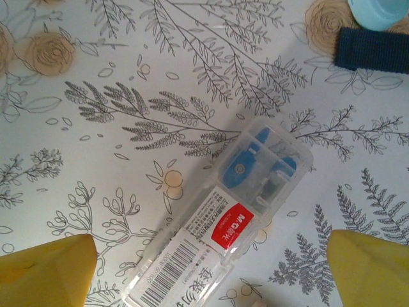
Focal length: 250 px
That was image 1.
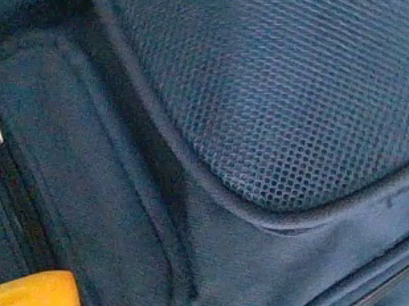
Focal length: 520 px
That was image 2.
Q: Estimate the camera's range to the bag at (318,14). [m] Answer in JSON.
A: {"result_m": 0.143}
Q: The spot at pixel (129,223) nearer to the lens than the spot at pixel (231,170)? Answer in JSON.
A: {"result": false}
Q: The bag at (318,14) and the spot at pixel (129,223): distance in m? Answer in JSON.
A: {"result_m": 0.088}
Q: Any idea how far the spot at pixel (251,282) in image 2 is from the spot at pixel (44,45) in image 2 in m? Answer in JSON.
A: {"result_m": 0.105}
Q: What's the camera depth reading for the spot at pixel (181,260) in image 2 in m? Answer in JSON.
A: {"result_m": 0.166}
